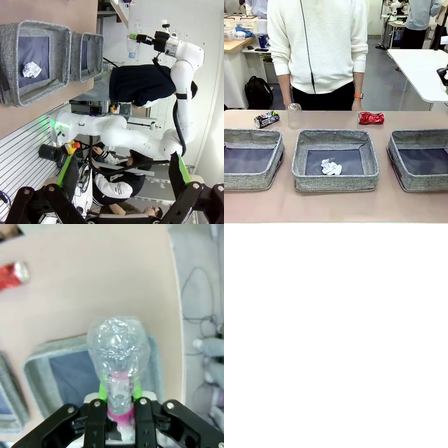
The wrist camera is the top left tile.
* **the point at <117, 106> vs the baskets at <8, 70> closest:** The baskets at <8, 70>
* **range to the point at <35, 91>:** 0.52 m
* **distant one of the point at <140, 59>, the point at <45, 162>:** The point at <140, 59>
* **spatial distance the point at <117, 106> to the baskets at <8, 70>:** 2.00 m
